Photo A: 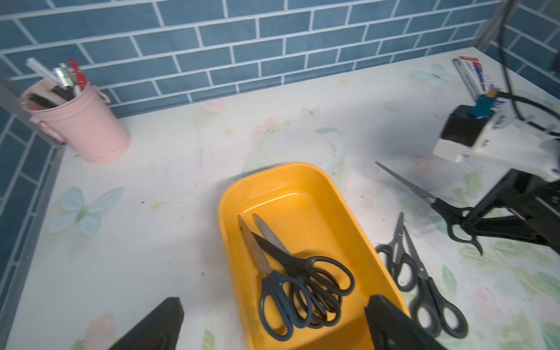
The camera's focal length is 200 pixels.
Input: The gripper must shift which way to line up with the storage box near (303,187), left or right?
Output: Right
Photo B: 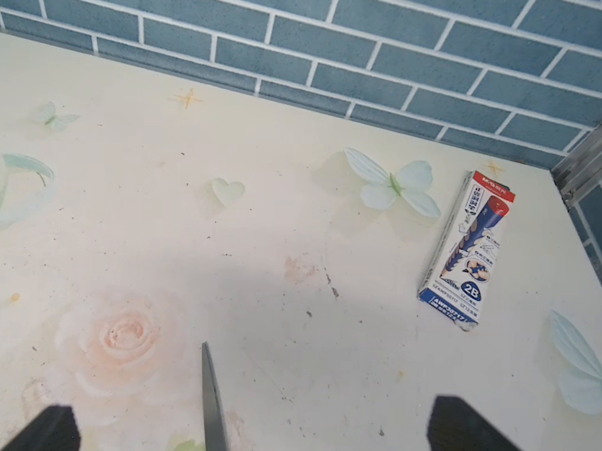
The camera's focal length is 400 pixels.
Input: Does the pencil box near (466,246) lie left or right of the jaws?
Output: Right
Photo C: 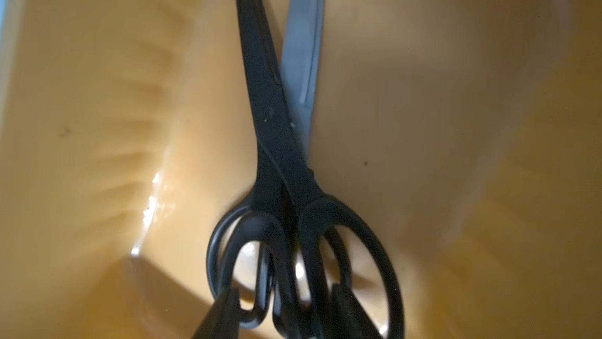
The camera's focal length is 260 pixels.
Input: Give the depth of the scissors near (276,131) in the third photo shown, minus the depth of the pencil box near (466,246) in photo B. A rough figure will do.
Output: -11 inches
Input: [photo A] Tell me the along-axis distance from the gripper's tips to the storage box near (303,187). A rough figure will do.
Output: 9 inches
